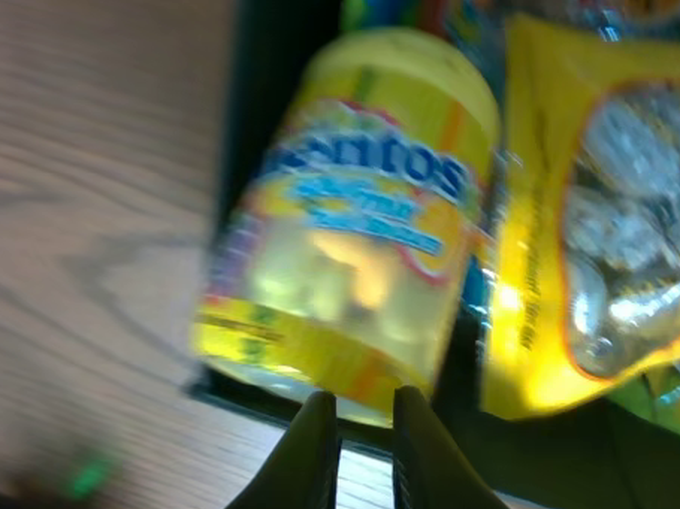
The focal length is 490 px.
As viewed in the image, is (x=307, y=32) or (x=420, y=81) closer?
(x=420, y=81)

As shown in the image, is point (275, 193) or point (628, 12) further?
point (628, 12)

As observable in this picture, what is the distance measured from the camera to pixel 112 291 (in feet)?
0.76

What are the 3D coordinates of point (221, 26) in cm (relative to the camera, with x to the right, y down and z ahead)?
(-4.4, -8.6, 18.2)

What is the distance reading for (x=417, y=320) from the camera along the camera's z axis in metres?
0.10

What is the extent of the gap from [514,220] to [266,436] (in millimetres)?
166

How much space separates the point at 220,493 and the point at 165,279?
116mm

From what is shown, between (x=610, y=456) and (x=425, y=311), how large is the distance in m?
0.08

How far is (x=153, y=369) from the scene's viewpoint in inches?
9.38

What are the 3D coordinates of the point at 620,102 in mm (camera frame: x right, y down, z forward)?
(65, -35, 108)

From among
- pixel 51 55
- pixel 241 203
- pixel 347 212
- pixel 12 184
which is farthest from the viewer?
pixel 12 184

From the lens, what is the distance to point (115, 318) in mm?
235

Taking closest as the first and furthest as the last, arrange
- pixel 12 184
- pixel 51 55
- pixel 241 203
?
1. pixel 241 203
2. pixel 51 55
3. pixel 12 184

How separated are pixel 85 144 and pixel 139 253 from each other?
0.05 m

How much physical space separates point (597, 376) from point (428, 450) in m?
0.08

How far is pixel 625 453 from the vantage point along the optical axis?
5.23 inches

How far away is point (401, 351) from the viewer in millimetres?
99

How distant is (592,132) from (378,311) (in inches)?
2.59

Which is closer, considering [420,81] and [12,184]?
[420,81]

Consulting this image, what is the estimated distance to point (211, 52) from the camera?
0.19 m

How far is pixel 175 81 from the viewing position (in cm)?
19.3

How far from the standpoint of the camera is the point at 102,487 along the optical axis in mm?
272

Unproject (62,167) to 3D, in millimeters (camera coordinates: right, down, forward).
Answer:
(-123, -39, 218)
